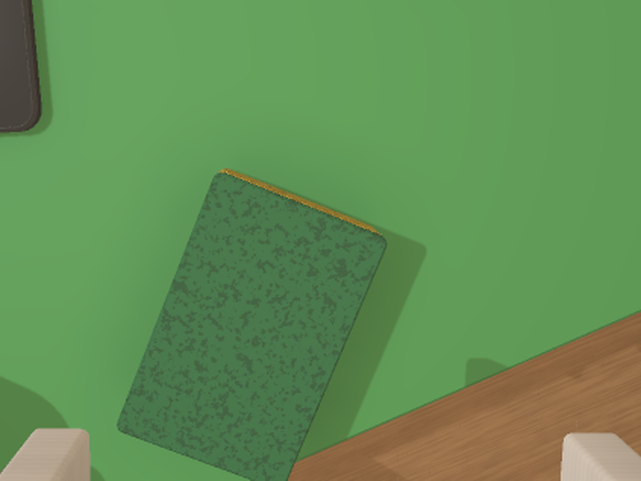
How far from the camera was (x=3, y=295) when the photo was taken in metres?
0.279

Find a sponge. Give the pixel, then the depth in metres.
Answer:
(252, 330), 0.255 metres

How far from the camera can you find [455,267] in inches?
11.59

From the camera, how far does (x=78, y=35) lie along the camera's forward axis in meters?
0.264

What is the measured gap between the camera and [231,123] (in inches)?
10.86

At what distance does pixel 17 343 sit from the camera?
283 millimetres

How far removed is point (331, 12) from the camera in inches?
10.70

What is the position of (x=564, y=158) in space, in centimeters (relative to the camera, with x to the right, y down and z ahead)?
(10.7, -3.6, 29.0)

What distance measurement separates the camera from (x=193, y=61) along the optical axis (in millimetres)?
270

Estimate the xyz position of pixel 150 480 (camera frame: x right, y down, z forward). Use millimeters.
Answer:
(-78, 109, 298)

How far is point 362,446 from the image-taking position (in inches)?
37.48
